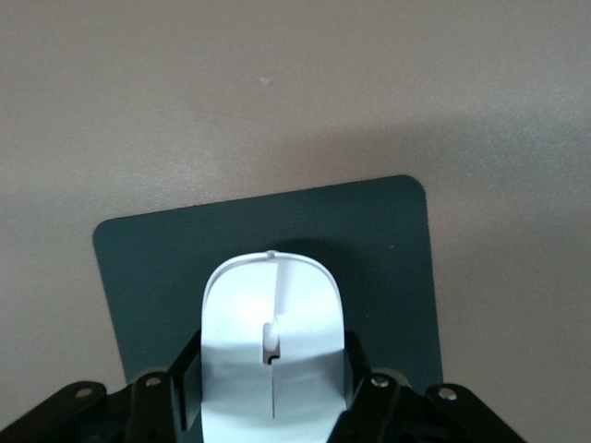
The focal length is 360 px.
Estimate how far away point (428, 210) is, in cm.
16.8
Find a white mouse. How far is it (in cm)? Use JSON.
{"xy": [273, 329], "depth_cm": 13.3}
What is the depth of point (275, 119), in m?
0.165
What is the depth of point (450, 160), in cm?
16.4
